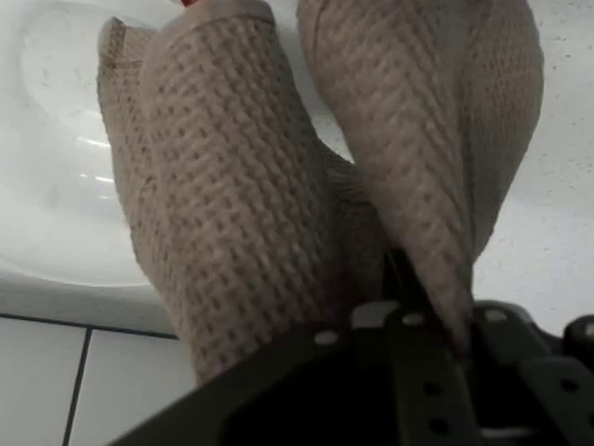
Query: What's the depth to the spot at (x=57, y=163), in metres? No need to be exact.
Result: 0.42 metres
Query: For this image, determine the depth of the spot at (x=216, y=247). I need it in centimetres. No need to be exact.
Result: 14 centimetres
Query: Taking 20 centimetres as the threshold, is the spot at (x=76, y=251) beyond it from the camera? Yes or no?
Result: Yes
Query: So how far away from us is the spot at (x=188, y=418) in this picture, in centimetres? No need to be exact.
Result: 10 centimetres
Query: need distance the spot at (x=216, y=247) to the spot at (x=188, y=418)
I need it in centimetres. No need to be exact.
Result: 5 centimetres
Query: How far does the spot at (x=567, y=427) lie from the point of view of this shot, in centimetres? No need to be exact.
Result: 9 centimetres
